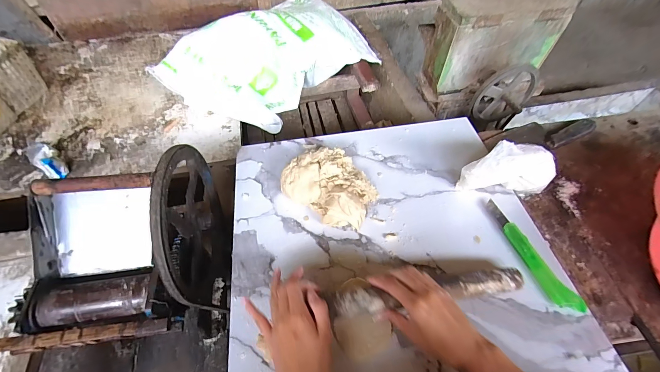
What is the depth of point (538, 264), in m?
0.449
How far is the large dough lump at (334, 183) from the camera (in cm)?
51.9
